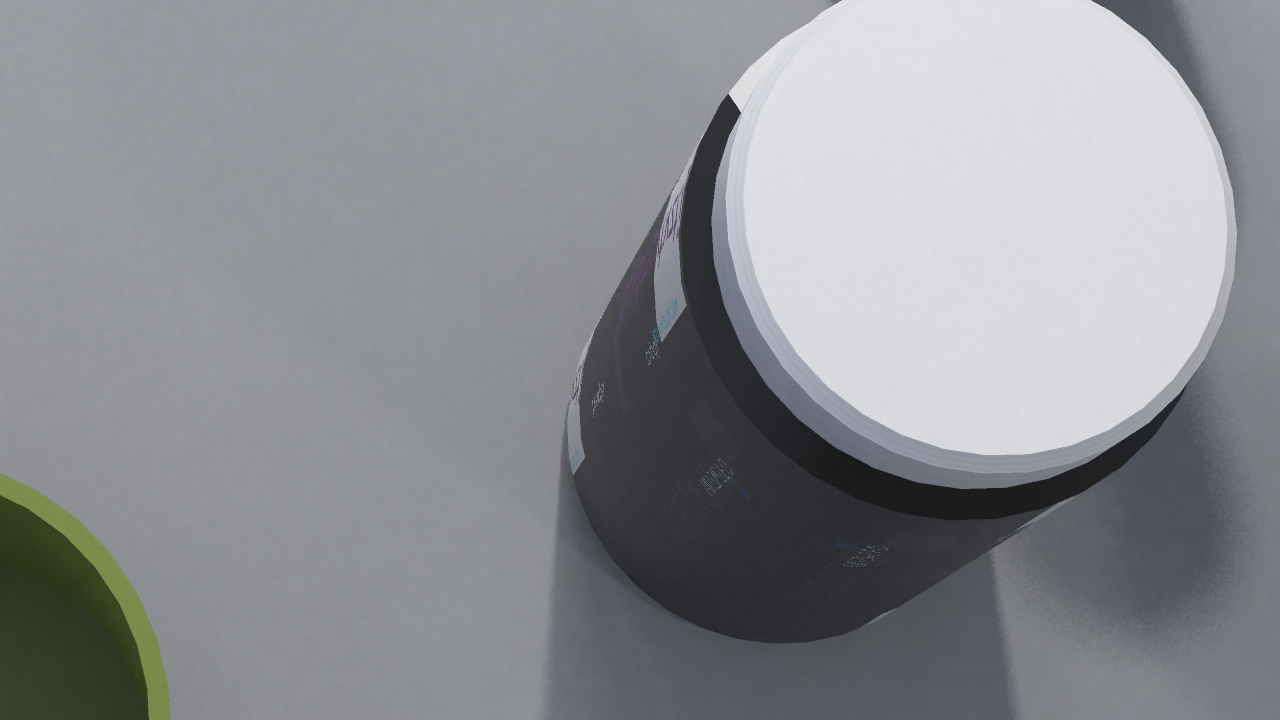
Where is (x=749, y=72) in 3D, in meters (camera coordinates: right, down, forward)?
(0.015, -0.040, 0.411)

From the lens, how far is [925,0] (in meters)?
0.40

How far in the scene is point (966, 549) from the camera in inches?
17.05

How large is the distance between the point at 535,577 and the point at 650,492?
6.1 cm

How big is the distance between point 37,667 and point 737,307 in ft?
0.57

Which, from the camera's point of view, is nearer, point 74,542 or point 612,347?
point 74,542

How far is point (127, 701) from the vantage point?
1.666 feet

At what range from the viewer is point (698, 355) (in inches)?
16.02

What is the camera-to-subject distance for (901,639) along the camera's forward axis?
534mm

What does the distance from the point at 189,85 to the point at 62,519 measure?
0.401 feet

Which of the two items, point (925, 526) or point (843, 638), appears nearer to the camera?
point (925, 526)

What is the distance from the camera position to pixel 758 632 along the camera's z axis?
514 millimetres

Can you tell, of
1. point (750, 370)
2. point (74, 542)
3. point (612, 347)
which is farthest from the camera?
point (612, 347)

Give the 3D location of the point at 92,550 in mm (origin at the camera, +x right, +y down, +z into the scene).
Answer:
(-80, 28, 439)

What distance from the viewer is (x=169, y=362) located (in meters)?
0.53

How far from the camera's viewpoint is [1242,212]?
0.56 m

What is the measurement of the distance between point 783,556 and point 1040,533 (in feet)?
0.35

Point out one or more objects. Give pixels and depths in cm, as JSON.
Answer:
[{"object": "jar", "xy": [900, 310], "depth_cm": 38.6}]
